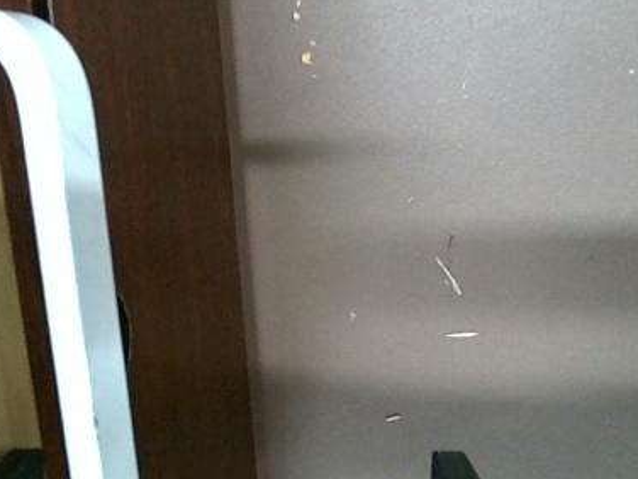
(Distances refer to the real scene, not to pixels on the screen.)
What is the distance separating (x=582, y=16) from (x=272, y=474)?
0.23 meters

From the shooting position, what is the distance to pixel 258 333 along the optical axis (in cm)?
28.8

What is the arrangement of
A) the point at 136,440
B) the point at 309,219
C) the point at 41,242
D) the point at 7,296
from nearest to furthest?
the point at 41,242 < the point at 7,296 < the point at 136,440 < the point at 309,219

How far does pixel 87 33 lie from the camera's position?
16.9 cm

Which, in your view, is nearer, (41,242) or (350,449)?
(41,242)

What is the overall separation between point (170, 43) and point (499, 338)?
0.538ft

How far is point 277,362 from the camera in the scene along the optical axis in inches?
11.38

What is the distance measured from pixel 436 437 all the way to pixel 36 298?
0.18 meters

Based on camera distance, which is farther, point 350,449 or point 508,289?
point 350,449

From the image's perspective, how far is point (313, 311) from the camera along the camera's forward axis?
10.98 inches

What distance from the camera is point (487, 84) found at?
0.24 m

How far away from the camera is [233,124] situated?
0.27 m

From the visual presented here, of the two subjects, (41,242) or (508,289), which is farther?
(508,289)

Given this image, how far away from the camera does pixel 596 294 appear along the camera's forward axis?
245 millimetres

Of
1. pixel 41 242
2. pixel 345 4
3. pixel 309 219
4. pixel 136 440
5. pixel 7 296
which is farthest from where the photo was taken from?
pixel 309 219

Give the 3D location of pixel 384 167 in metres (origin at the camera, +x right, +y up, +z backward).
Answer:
(0.025, 0.028, -0.257)

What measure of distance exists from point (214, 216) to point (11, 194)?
0.11m

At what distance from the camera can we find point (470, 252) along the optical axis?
255 mm

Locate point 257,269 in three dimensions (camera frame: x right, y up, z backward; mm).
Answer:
(-27, -13, -282)

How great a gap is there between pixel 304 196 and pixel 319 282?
3.7 centimetres

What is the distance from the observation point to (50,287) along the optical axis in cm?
11.6

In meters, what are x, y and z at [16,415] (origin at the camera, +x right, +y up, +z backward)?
(-0.066, -0.038, -0.141)
